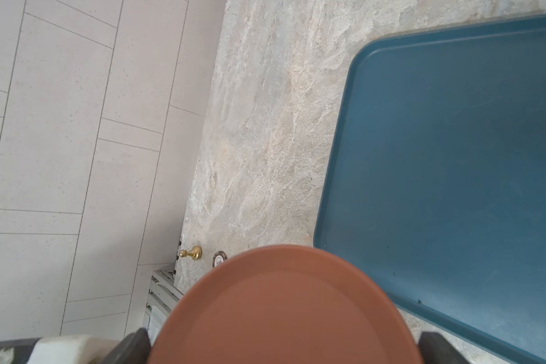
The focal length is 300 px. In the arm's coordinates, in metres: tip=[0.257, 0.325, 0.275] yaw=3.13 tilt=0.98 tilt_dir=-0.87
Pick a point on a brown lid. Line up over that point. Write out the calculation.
Brown lid: at (284, 343)
Spot straight below the gripper: (283, 346)
Offset right in the picture ≈ 0.010 m
Offset up in the picture ≈ 0.004 m
Picture right, in the arm's axes = (cos(yaw), sin(yaw)) = (cos(3.13), sin(3.13)) = (-1.000, 0.012)
Picture up, in the arm's axes = (-sin(yaw), cos(yaw)) = (-0.012, -1.000)
Move = offset right * picture right + offset up * picture up = 0.010 * (-1.000, 0.012) + 0.004 * (-0.012, -1.000) = (-0.010, -0.004) m
Target = tip + move = (0.257, 0.325) + (-0.010, -0.004) = (0.247, 0.321) m
Length of the move = sqrt((-0.010)^2 + (-0.004)^2) = 0.011 m
Already lined up (within 0.02 m)? 0.011 < 0.02, so yes
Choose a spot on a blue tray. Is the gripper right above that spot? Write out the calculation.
Blue tray: at (525, 193)
Spot straight below the gripper: (283, 346)
Offset right in the picture ≈ 0.042 m
Offset up in the picture ≈ 0.070 m
Picture right, in the arm's axes = (cos(yaw), sin(yaw)) = (cos(3.13), sin(3.13)) = (-1.000, 0.012)
Picture up, in the arm's axes = (-sin(yaw), cos(yaw)) = (-0.012, -1.000)
Move = offset right * picture right + offset up * picture up = 0.042 * (-1.000, 0.012) + 0.070 * (-0.012, -1.000) = (-0.043, -0.069) m
Target = tip + move = (0.257, 0.325) + (-0.043, -0.069) = (0.214, 0.256) m
Length of the move = sqrt((-0.043)^2 + (-0.069)^2) = 0.081 m
Lined up (within 0.02 m)? 0.081 >= 0.02, so no
